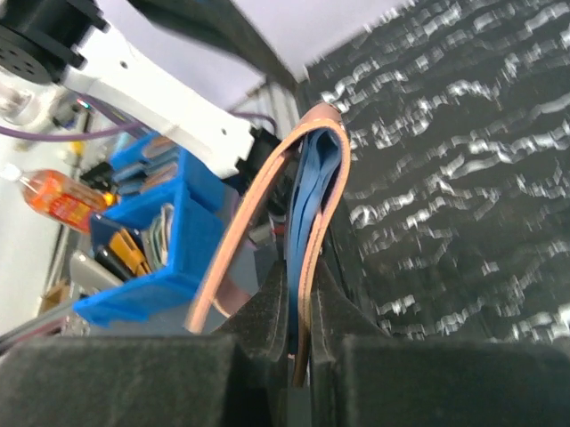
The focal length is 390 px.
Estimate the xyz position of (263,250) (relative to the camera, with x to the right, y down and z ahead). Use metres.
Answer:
(-0.032, 0.056, 0.584)

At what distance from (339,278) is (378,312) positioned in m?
0.073

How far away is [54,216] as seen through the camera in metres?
0.791

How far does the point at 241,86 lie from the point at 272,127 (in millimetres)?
129

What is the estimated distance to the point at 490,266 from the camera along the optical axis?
39.7 cm

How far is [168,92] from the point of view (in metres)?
0.418

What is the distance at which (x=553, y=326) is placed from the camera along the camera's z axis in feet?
1.124

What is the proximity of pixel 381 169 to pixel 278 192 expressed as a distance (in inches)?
5.91

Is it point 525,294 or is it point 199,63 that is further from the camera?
point 199,63

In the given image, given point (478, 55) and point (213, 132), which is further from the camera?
point (478, 55)

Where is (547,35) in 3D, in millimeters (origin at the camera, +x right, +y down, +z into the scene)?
(345, -235, 488)

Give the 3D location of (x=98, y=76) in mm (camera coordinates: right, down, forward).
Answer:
(-177, -130, 375)

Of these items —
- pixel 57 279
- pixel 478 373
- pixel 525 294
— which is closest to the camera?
pixel 478 373

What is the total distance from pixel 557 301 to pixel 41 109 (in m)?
1.416

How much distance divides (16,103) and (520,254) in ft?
4.637

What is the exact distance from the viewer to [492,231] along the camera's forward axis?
41.2 cm

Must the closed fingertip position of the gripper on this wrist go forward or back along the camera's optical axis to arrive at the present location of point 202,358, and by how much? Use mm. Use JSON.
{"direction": "back", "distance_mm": 116}

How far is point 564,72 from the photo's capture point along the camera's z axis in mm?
450

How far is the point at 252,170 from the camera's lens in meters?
0.468

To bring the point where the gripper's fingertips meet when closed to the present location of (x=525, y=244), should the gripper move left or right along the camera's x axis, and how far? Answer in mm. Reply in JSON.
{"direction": "right", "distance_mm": 245}

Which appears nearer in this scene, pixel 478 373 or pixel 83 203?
pixel 478 373

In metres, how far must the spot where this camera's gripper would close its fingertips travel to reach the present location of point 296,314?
0.041

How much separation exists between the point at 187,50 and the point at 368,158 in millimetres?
392

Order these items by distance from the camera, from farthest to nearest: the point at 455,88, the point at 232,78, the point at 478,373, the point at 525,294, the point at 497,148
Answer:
the point at 232,78
the point at 455,88
the point at 497,148
the point at 525,294
the point at 478,373

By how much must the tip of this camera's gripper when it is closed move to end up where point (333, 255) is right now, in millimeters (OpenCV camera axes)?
(59, 36, 368)

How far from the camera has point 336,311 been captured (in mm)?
91

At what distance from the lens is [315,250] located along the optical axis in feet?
0.337
